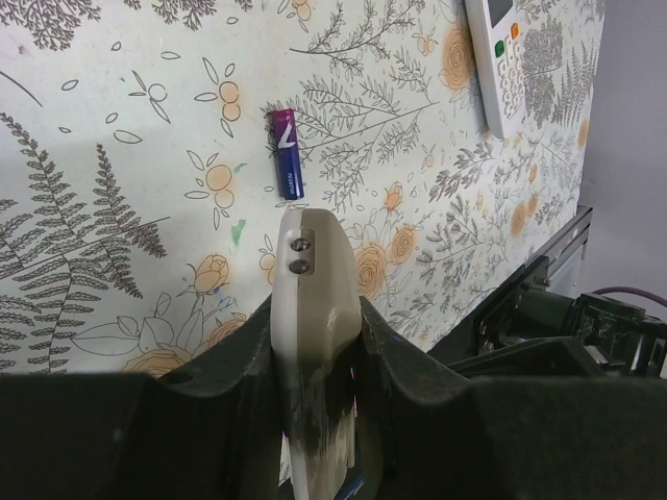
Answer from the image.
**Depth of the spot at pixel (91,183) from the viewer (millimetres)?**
145 millimetres

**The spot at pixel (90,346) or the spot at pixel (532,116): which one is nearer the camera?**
The spot at pixel (90,346)

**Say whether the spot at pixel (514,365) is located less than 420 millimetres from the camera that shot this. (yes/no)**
Yes

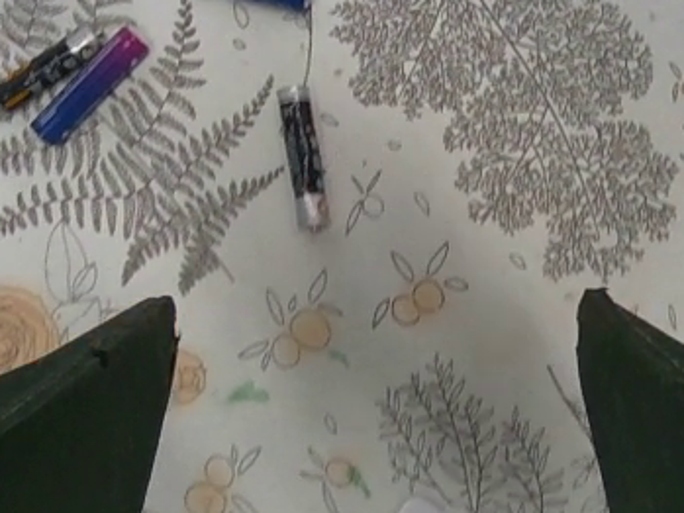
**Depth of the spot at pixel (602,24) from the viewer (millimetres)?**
221 millimetres

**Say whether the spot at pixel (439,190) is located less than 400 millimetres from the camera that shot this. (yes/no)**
Yes

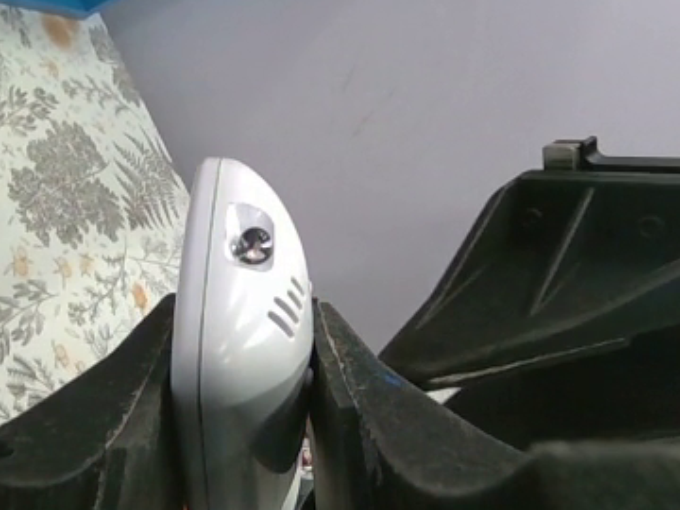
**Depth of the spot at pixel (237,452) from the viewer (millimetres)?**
108 millimetres

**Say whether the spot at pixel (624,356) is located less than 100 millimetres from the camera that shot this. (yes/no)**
No

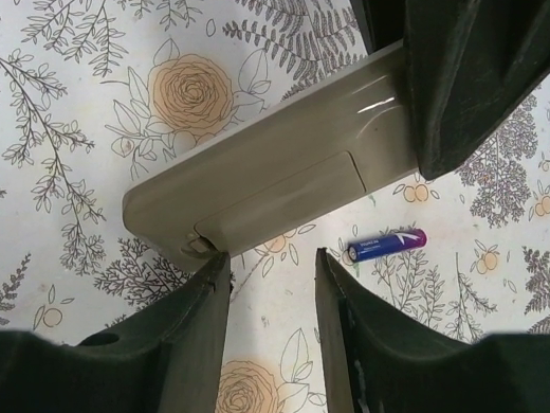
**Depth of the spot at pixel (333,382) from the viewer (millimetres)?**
105 millimetres

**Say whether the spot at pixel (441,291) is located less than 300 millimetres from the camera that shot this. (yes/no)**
Yes

